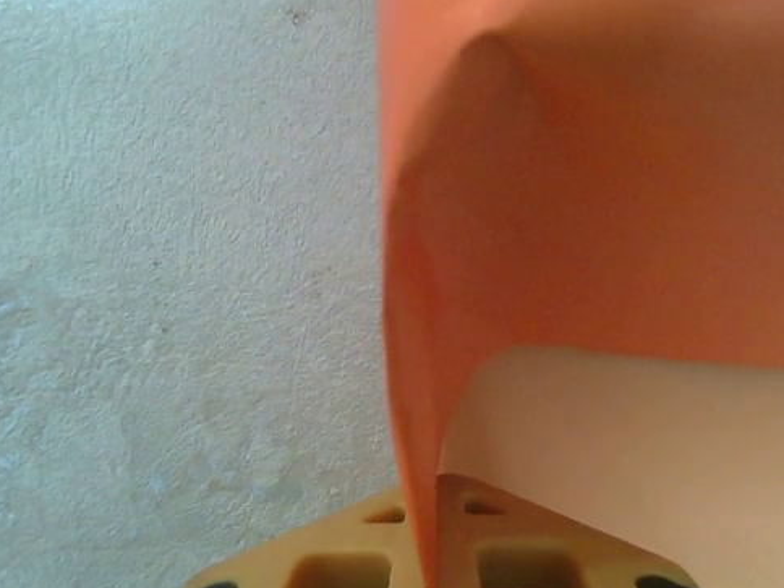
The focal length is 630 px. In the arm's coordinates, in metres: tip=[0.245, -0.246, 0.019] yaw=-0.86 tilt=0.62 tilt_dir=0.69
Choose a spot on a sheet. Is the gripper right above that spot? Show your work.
Sheet: pixel (467, 88)
Where the gripper would land: (432, 502)
Error right in the picture ~ 0.005 m
Error up in the picture ~ 0.066 m
Picture right, in the arm's axes = (cos(yaw), sin(yaw)) = (cos(-0.86), sin(-0.86)) = (0.652, -0.758)
Picture up, in the arm's axes = (-sin(yaw), cos(yaw)) = (0.758, 0.652)
Move = error right * picture right + error up * picture up = 0.005 * (0.652, -0.758) + 0.066 * (0.758, 0.652) = (0.053, 0.039) m
New position = tip + move = (0.245, -0.246) + (0.053, 0.039) = (0.298, -0.207) m
Distance to move = sqrt(0.053**2 + 0.039**2) = 0.066 m
Lined up (within 0.02 m)? 0.066 >= 0.02, so no
